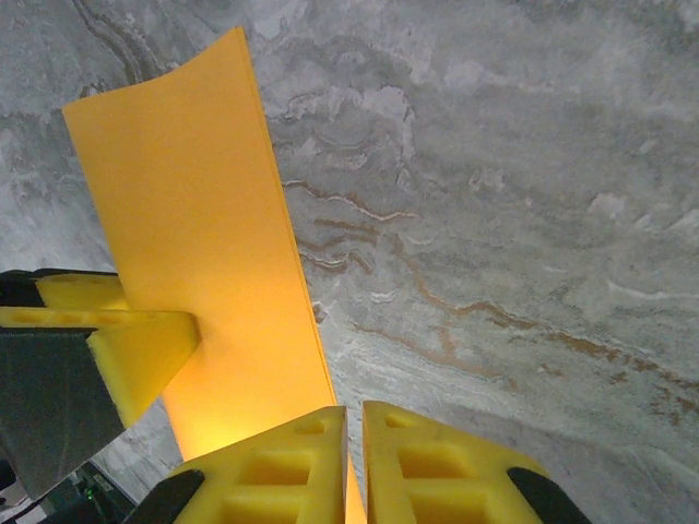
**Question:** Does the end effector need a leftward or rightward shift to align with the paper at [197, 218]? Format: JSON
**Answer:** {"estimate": "left"}

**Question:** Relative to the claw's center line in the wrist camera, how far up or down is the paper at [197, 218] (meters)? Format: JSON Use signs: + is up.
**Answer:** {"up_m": 0.021}

